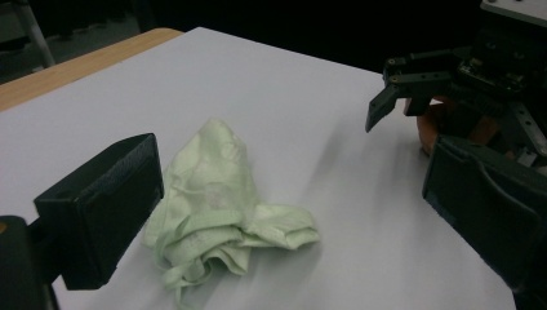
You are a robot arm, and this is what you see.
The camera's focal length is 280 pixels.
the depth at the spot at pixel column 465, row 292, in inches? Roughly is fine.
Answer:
approximately 8 in
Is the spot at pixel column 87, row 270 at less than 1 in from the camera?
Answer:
no
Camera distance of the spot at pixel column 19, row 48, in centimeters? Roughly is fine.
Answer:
approximately 188 cm
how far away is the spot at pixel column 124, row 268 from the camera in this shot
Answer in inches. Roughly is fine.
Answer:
approximately 8 in
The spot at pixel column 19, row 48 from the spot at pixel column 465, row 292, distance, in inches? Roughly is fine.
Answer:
approximately 104 in
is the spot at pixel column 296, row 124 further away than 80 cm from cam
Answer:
no
